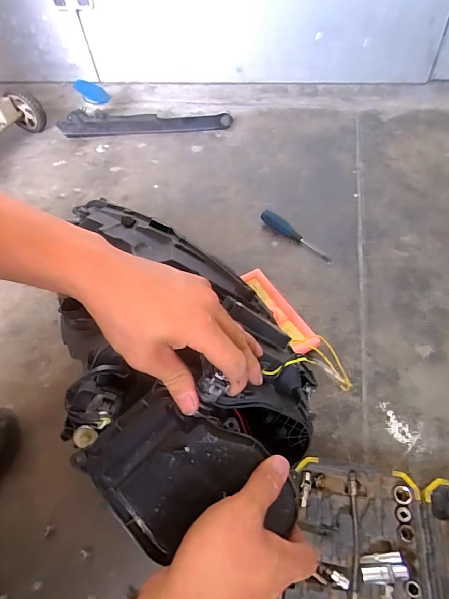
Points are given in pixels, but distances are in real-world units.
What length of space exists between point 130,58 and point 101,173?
21.72 inches

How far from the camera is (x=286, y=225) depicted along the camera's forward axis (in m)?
0.773

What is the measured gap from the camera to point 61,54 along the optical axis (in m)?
1.155

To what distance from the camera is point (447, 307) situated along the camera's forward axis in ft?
2.124

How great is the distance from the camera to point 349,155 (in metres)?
0.923

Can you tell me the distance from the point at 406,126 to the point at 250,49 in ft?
1.707

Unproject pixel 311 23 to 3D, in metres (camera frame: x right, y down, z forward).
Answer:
(0.253, -0.802, 1.062)

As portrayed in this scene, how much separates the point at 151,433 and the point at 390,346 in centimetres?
46.1

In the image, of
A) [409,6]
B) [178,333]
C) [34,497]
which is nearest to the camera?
[178,333]

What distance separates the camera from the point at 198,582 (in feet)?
0.671

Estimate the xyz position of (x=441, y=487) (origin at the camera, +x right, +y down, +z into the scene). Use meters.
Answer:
(0.272, 0.235, 0.459)

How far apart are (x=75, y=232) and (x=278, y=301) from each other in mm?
420

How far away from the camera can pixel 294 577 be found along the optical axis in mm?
260

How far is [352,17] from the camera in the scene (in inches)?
41.78

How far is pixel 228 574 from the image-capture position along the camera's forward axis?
21.0cm

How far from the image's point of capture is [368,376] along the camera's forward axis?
22.70 inches

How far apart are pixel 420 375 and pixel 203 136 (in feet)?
2.693

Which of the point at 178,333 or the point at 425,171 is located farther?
the point at 425,171

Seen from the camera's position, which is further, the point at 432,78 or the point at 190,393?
the point at 432,78

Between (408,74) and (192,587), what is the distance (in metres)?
1.387

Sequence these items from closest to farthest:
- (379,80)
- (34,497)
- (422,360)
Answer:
(34,497), (422,360), (379,80)

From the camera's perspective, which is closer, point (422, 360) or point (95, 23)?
point (422, 360)

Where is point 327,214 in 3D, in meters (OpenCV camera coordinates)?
(0.225, -0.185, 0.801)
